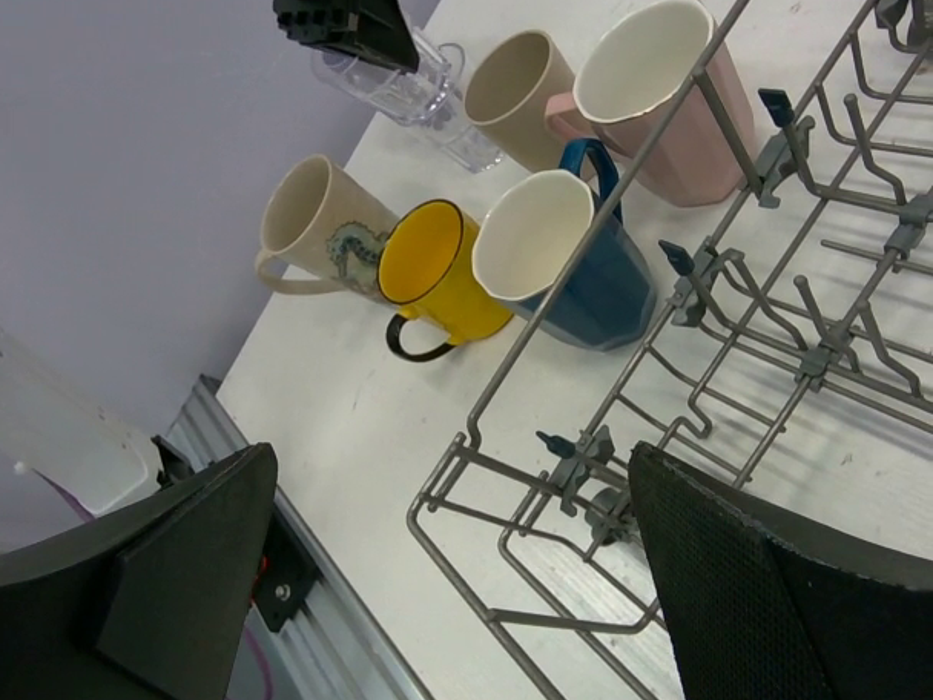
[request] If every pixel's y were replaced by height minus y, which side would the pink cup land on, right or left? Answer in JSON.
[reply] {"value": "right"}
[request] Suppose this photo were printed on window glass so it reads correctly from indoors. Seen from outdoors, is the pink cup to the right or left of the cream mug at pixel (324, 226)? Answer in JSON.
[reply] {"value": "left"}
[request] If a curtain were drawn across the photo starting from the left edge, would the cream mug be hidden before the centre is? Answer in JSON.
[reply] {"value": "yes"}
